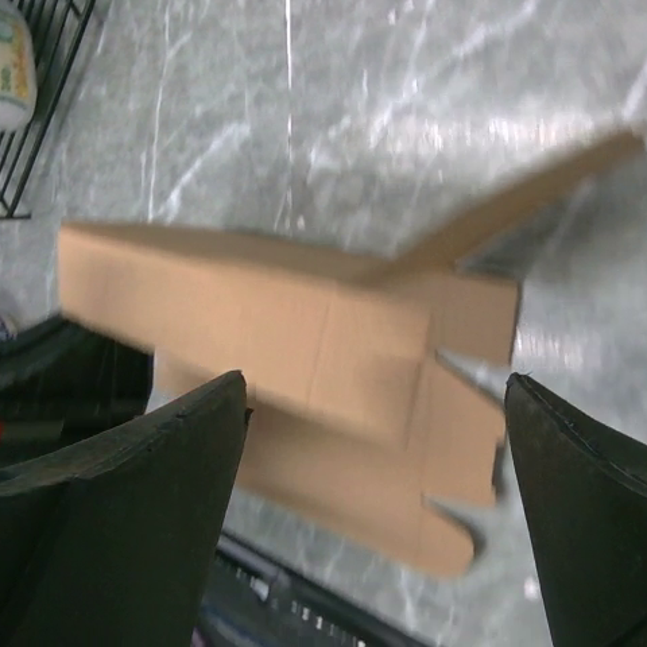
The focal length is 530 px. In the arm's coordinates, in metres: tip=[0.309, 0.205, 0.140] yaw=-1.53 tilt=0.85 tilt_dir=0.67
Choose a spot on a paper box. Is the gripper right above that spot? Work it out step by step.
Paper box: at (290, 337)
Spot straight below the gripper: (535, 310)
Error right in the picture ≈ -0.057 m
Error up in the picture ≈ 0.000 m
Picture right, in the arm's axes = (cos(yaw), sin(yaw)) = (cos(-1.53), sin(-1.53)) = (0.041, -0.999)
Picture up, in the arm's axes = (-sin(yaw), cos(yaw)) = (0.999, 0.041)
Move = error right × picture right + error up × picture up = -0.057 × (0.041, -0.999) + 0.000 × (0.999, 0.041) = (-0.002, 0.057) m
Goal = tip + move = (0.309, 0.205) + (-0.002, 0.057) = (0.307, 0.262) m
Length of the move = √((-0.002)² + 0.057²) = 0.057 m
Lined up (within 0.02 m)? 0.057 ≥ 0.02, so no
